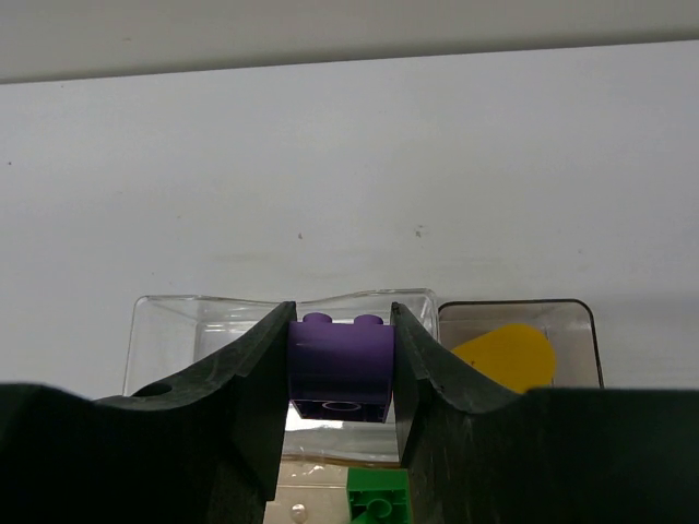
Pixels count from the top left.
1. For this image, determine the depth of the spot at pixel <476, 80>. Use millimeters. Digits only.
323
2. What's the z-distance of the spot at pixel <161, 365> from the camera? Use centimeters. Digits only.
28.0
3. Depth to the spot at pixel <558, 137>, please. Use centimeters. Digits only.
30.4
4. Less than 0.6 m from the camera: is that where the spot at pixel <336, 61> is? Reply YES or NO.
YES
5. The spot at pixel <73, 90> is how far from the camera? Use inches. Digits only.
13.9
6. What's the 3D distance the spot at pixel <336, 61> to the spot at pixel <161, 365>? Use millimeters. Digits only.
260
